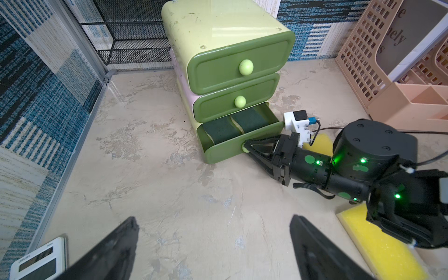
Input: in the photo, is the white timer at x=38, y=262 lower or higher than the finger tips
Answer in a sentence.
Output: The white timer at x=38, y=262 is lower in the photo.
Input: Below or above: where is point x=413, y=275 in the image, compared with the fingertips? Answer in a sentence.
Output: Point x=413, y=275 appears below the fingertips in the image.
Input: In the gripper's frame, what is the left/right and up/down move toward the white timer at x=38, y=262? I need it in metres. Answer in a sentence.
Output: To center the white timer at x=38, y=262 on the tool axis, the gripper moves 0.305 m to the left and 0.214 m down.
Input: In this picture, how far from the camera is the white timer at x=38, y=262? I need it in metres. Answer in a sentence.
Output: In this image, the depth of the white timer at x=38, y=262 is roughly 0.268 m.
